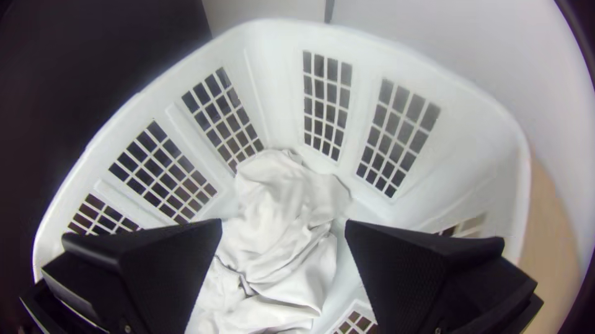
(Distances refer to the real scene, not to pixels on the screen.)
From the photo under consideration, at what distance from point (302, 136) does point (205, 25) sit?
70.2 centimetres

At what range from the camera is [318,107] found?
325 mm

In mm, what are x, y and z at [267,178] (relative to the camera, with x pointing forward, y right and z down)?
(386, -27, 13)

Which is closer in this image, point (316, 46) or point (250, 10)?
point (316, 46)

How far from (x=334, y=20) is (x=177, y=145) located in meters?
0.414

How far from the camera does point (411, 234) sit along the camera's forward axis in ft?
0.214

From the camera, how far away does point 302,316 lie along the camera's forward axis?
263 millimetres

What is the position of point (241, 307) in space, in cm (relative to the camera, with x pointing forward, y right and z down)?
(29.1, -6.6, 22.0)

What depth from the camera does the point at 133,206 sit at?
277mm

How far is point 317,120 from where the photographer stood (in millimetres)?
350

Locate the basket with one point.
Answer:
[478,149]

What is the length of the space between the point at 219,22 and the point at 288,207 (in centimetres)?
74.8

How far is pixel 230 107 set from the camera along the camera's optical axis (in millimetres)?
331

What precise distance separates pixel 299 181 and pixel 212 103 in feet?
0.655

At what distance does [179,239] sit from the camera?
0.223 ft

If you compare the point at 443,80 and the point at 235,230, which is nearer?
the point at 443,80

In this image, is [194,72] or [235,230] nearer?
[194,72]

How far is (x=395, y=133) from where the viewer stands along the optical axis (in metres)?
0.249
